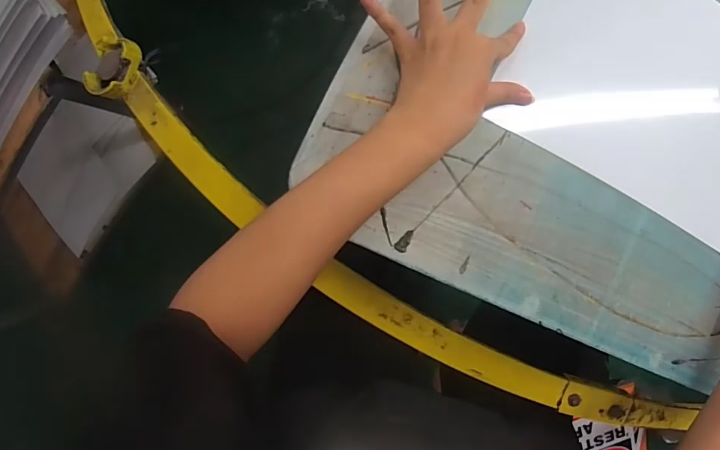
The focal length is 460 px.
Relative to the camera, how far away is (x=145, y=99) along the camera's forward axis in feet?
1.78

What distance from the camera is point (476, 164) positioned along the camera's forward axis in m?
0.36

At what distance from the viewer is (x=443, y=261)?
1.189 feet

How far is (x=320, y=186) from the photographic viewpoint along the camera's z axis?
29.3cm

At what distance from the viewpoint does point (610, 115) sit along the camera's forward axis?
2.734ft

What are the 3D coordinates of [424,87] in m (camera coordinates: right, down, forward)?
(0.041, -0.094, 0.302)

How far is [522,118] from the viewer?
2.998ft

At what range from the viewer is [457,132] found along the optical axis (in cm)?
30.8

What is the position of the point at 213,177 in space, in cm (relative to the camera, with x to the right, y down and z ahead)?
(-17.8, -5.8, 53.3)

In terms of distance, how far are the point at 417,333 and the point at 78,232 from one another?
44.34 inches

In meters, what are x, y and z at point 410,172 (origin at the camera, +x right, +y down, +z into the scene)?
(0.033, -0.035, 0.304)

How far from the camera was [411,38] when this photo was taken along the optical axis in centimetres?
32.5

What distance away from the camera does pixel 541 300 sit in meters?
0.36
